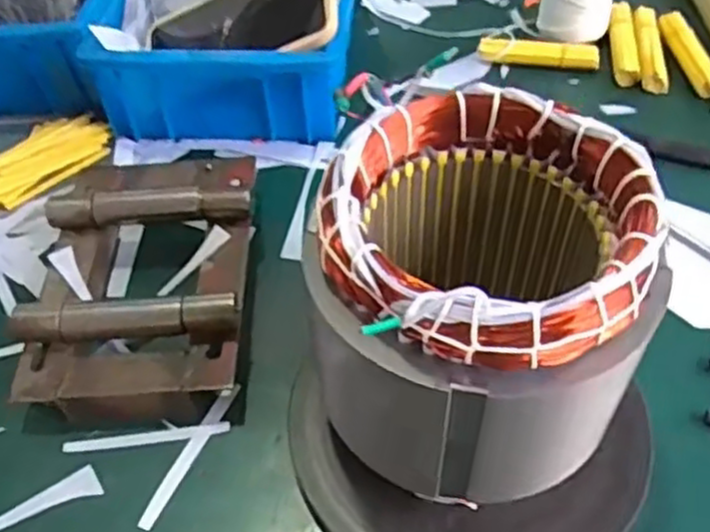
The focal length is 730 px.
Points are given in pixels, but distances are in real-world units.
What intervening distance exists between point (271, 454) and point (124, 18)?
0.388 m

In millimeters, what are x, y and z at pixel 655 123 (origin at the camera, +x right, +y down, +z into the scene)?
(237, -112, 580)

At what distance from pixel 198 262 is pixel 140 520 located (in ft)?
0.538

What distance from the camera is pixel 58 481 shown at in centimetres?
41.1

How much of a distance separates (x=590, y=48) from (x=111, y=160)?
409 mm

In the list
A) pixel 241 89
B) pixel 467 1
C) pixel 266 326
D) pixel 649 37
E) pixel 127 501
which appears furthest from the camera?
pixel 467 1

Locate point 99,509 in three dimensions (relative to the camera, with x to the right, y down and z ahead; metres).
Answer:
(-0.142, 0.135, 0.399)

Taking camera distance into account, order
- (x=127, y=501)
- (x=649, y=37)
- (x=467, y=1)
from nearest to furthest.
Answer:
(x=127, y=501) < (x=649, y=37) < (x=467, y=1)

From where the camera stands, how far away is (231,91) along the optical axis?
0.552 m

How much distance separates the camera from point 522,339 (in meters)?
0.261

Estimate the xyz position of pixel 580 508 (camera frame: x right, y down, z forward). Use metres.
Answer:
(0.115, 0.124, 0.374)

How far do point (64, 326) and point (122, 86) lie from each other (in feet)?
0.749

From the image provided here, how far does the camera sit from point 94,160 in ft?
1.930

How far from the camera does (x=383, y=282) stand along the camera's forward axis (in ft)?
0.908

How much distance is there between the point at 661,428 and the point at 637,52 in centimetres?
34.2

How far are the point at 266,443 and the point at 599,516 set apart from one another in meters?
0.187

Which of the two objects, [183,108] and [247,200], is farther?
[183,108]

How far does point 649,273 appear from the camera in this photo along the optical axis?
0.916 feet

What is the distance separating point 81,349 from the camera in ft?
1.480

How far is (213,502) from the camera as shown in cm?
40.9

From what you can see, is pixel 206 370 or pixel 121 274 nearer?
pixel 206 370

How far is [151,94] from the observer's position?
22.21 inches

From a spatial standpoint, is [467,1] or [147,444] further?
[467,1]
